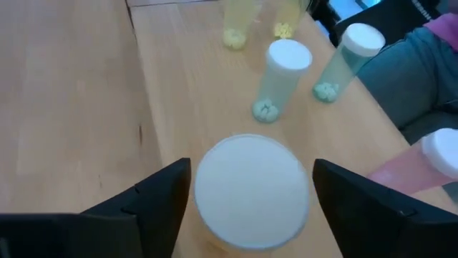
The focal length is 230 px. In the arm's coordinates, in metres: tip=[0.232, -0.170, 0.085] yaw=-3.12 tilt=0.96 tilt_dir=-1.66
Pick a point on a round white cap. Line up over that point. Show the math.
Round white cap: pixel (252, 189)
Spot straight below the gripper: (252, 171)
Offset right in the image: about -0.004 m
Offset up in the image: about -0.014 m
Image right, in the arm's axes = (cos(yaw), sin(yaw)) = (cos(-3.12), sin(-3.12)) = (-1.000, -0.022)
Image up, in the arm's axes = (-sin(yaw), cos(yaw)) = (0.022, -1.000)
Move = offset right * image right + offset up * image up = -0.004 * (-1.000, -0.022) + (-0.014) * (0.022, -1.000) = (0.004, 0.014) m
Goal = tip + move = (0.232, -0.170) + (0.004, 0.014) = (0.236, -0.156) m
Distance to move = sqrt(0.004^2 + 0.014^2) = 0.015 m
Lined up before moving (within 0.02 m)? 0.015 < 0.02, so yes
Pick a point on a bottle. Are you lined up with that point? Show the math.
Bottle: pixel (288, 56)
Spot straight below the gripper: (252, 171)
Offset right in the image: about 0.021 m
Offset up in the image: about 0.068 m
Image right, in the arm's axes = (cos(yaw), sin(yaw)) = (cos(-3.12), sin(-3.12)) = (-1.000, -0.022)
Image up, in the arm's axes = (-sin(yaw), cos(yaw)) = (0.022, -1.000)
Move = offset right * image right + offset up * image up = 0.021 * (-1.000, -0.022) + 0.068 * (0.022, -1.000) = (-0.020, -0.068) m
Goal = tip + move = (0.232, -0.170) + (-0.020, -0.068) = (0.212, -0.238) m
Distance to move = sqrt((-0.020)^2 + (-0.068)^2) = 0.071 m
Lined up (within 0.02 m)? 0.071 >= 0.02, so no
